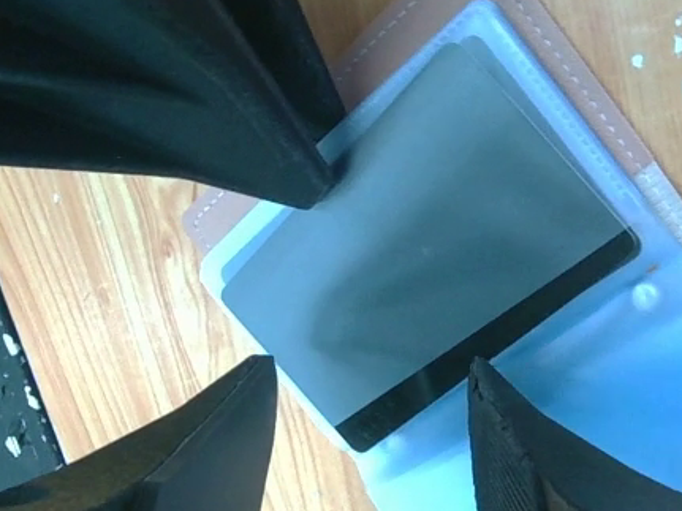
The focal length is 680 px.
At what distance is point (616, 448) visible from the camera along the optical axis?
139mm

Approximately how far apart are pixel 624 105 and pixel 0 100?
117 mm

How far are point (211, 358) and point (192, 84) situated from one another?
10.0cm

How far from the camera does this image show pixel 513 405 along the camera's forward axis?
109 millimetres

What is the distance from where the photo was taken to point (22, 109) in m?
0.130

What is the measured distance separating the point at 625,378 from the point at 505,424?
1.92 inches

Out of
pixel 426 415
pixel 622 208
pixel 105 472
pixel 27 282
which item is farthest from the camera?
pixel 27 282

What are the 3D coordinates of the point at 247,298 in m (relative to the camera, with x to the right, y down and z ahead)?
(-0.022, 0.011, 0.168)

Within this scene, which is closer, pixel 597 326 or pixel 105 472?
pixel 105 472

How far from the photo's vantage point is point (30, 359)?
234mm

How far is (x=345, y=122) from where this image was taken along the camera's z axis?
15.3 centimetres

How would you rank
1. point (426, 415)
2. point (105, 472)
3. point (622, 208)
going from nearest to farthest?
point (105, 472) < point (622, 208) < point (426, 415)

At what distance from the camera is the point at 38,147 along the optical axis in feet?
0.426

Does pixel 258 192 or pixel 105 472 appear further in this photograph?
pixel 258 192

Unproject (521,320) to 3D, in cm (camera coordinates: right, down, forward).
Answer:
(3.8, 1.4, 13.9)

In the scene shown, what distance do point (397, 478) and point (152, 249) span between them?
0.093 metres

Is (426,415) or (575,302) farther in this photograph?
(426,415)

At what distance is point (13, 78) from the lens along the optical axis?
11.2 cm

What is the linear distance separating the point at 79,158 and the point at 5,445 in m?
0.166

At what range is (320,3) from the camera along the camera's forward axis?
15.5 cm

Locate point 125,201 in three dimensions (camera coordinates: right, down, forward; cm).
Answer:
(-6.0, -1.5, 19.6)

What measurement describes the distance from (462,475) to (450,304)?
0.145 ft

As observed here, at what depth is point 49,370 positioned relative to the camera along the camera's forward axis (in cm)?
23.2
